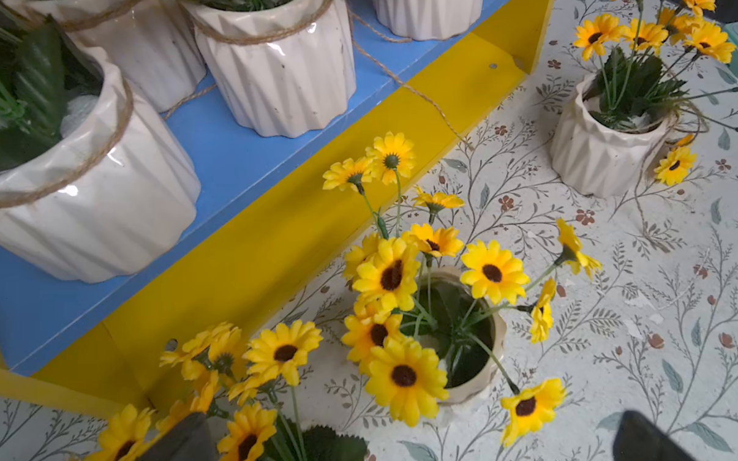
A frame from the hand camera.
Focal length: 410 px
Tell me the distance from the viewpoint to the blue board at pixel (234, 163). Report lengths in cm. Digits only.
26.7
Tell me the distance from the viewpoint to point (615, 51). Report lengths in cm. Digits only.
32.4
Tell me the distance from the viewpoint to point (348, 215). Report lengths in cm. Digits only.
40.0
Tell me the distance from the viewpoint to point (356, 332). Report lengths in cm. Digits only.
22.3
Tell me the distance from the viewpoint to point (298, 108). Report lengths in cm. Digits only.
25.2
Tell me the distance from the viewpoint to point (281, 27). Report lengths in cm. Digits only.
21.3
